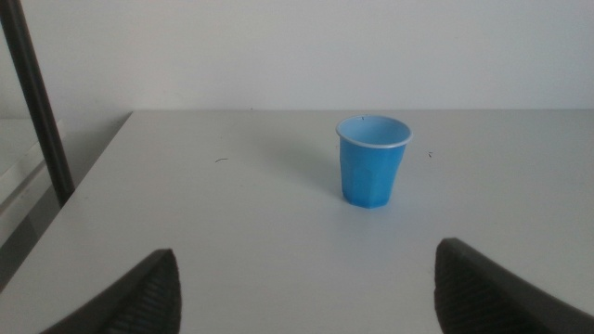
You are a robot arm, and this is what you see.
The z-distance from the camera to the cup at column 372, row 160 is 14.9 in.
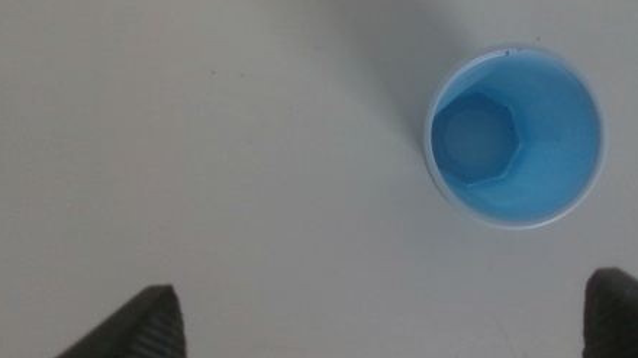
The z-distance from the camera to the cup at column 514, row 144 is 12.3 in.
